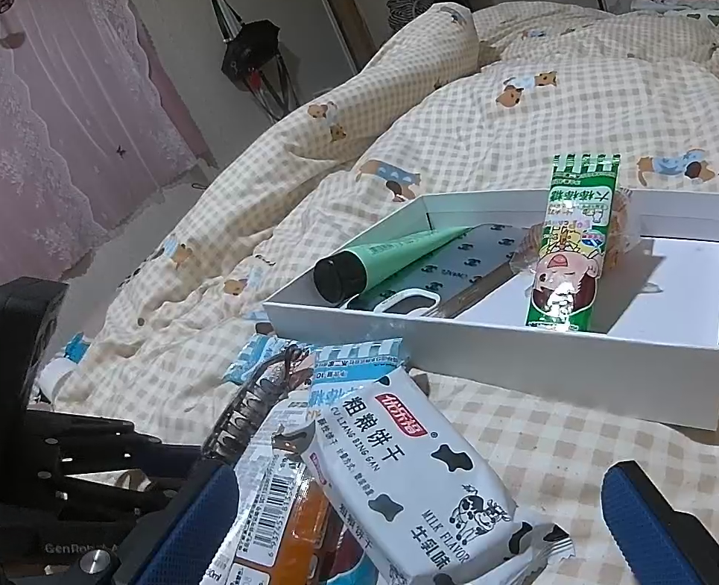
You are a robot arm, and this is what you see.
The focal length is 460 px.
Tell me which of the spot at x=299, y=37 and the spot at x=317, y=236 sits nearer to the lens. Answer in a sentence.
Comparing how far the spot at x=299, y=37 and the spot at x=317, y=236 are from the camera, the nearer is the spot at x=317, y=236.

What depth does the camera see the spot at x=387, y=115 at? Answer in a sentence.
The spot at x=387, y=115 lies at roughly 72.6 centimetres from the camera.

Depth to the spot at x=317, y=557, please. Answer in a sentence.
From where the picture was taken, the spot at x=317, y=557 is about 13.8 centimetres away.

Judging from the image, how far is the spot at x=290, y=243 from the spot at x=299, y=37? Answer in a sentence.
The actual distance between the spot at x=290, y=243 and the spot at x=299, y=37 is close to 217.2 centimetres.

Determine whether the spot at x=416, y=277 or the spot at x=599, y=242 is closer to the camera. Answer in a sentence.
For the spot at x=416, y=277 versus the spot at x=599, y=242, closer to the camera is the spot at x=599, y=242.

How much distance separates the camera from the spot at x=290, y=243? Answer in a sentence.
The distance between the lens and the spot at x=290, y=243 is 51.9 centimetres.

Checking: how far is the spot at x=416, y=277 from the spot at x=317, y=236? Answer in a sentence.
The spot at x=416, y=277 and the spot at x=317, y=236 sit about 13.9 centimetres from each other.

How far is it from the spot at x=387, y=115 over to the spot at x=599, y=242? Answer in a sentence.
The segment joining the spot at x=387, y=115 and the spot at x=599, y=242 has a length of 58.4 centimetres.

